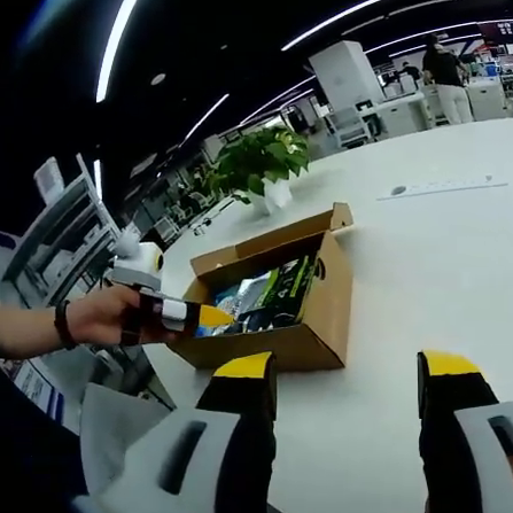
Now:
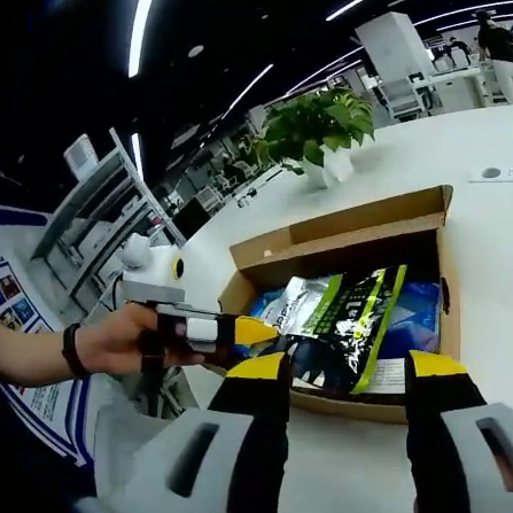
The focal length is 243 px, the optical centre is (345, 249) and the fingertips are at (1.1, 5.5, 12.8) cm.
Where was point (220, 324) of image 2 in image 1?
[189, 307]
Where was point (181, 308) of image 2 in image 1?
[158, 293]
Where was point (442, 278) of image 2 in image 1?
[318, 258]
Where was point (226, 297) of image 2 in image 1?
[188, 296]
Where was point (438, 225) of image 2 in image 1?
[327, 230]
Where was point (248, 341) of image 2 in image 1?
[210, 324]
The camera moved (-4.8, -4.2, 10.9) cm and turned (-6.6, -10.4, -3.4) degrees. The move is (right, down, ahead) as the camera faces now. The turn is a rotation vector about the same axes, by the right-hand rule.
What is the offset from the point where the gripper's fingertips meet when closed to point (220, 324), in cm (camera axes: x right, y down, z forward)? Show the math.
Match in image 1: (189, 307)
Lens distortion: significant, but it mostly cancels in the depth
Without the rotation = (189, 307) rotated by (6.6, 10.4, 3.4) degrees = (245, 267)
Parallax in y = 267 − 324 = -57 px
Pixels from centre = 267 − 249 = 18 px
Depth = (focal length × move down − pixels from centre × move ahead) ÷ parallax = (243 × (-4.2) − 18 × 10.9) ÷ (-57) = (-1020.6 − 196.2) ÷ (-57) = -1216.8 ÷ (-57) = 21.3 cm
Right of the camera ≈ -12.5 cm
Down from the camera ≈ 7.6 cm
From the fingertips = (right, down, depth) − fingertips = (-12.5, 7.6, 21.3) − (1.1, 5.5, 12.8) = (-13.6, 2.1, 8.5) cm
Between the fingers? no
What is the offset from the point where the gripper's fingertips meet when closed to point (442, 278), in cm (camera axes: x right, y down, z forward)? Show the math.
Match in image 1: (318, 258)
Lens distortion: too large to triangulate
Depth ≈ 16.1 cm
Right of the camera ≈ 6.9 cm
Down from the camera ≈ 2.0 cm
From the fingertips = (right, down, depth) − fingertips = (6.9, 2.0, 16.1) − (1.1, 5.5, 12.8) = (5.8, -3.5, 3.3) cm
Between the fingers? no
